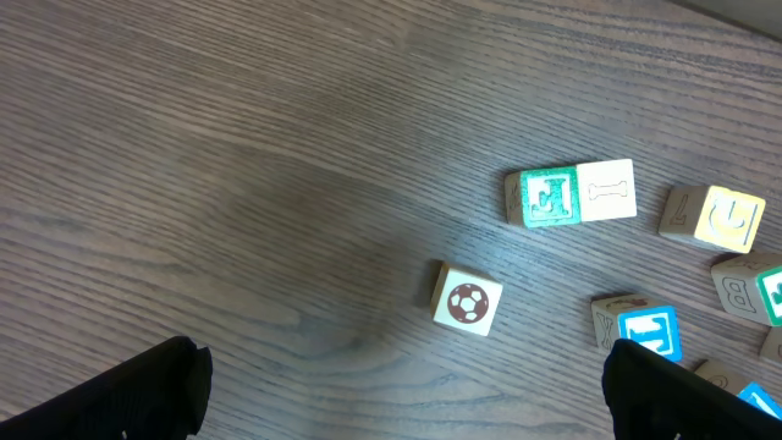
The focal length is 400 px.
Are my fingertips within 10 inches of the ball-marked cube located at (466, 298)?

yes

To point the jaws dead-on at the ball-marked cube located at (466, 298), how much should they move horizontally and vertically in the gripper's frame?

right 1.6 inches, then down 2.3 inches

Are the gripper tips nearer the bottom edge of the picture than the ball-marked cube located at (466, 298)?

yes

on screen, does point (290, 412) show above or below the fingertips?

below

